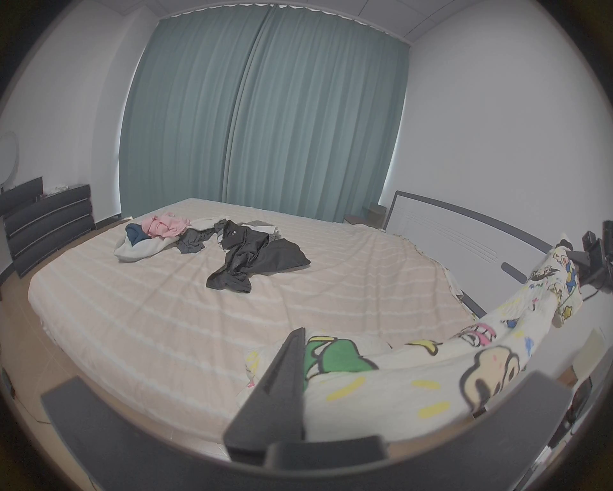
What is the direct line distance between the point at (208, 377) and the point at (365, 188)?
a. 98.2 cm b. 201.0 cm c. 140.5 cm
b. 201.0 cm
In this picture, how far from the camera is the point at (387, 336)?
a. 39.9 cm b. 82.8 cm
a. 39.9 cm
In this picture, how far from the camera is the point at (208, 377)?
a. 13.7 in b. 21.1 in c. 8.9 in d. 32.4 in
c. 8.9 in
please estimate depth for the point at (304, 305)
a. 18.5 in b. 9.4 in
a. 18.5 in
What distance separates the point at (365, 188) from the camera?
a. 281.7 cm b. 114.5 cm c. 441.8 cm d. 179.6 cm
d. 179.6 cm
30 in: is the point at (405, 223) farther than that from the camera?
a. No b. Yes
b. Yes
